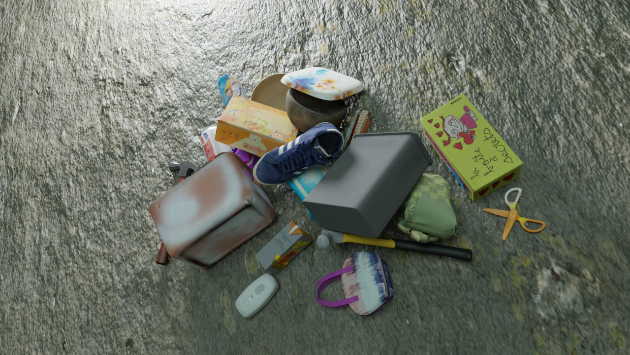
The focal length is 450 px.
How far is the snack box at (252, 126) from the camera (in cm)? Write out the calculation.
Opposite edges: (222, 113), (294, 138)
Physical size ≈ 19.9 cm
Size in pixels = √((294 − 222)² + (138 − 113)²) = 76 px
Distance = focal length × physical size / size in pixels = 450 × 19.9 / 76 = 117.8 cm
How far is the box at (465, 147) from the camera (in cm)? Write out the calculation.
Opposite edges: (439, 107), (502, 186)
Physical size ≈ 23.0 cm
Size in pixels = √((502 − 439)² + (186 − 107)²) = 101 px
Distance = focal length × physical size / size in pixels = 450 × 23.0 / 101 = 102.5 cm
